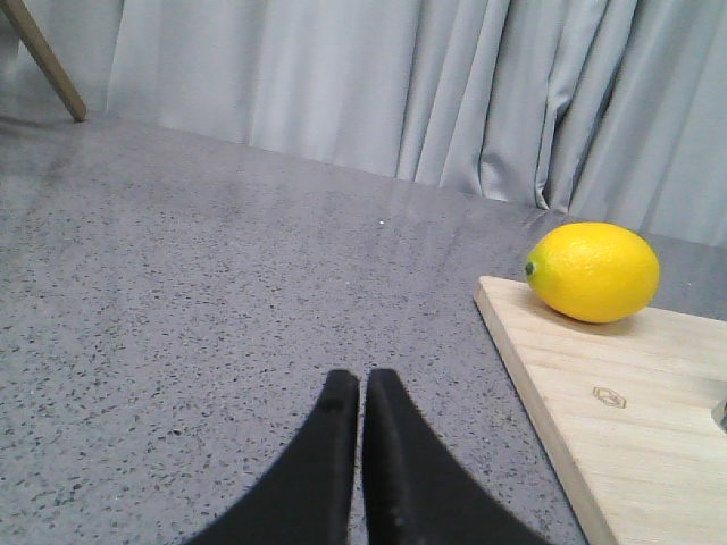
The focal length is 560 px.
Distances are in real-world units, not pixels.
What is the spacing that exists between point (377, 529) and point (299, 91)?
26.63 inches

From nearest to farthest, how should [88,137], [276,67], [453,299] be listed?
[453,299], [88,137], [276,67]

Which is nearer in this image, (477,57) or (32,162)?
(32,162)

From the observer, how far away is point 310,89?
0.711m

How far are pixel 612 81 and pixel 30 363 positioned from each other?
2.197 feet

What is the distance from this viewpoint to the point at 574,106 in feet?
2.246

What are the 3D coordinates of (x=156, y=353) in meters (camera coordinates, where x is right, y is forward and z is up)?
(-0.103, 0.278, -0.052)

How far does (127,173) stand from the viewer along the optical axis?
52.2cm

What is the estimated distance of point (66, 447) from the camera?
21.2 centimetres

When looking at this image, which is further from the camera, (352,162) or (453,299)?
(352,162)

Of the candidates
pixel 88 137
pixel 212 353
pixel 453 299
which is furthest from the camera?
pixel 88 137

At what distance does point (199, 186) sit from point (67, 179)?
4.29 inches

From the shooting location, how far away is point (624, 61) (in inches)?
26.65

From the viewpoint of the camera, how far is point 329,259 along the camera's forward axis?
1.431 ft

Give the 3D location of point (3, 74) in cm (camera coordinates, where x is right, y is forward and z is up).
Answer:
(-43.6, 68.4, 21.2)

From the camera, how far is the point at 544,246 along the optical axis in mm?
362

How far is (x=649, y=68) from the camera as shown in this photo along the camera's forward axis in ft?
2.202

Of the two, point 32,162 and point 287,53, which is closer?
point 32,162

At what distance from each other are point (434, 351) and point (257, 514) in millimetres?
278

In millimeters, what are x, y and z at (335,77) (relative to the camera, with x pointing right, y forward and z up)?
(-35, 698, 213)

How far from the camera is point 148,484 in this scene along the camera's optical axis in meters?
0.205

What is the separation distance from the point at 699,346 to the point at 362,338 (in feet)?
0.759

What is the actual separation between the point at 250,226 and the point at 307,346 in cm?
18.1
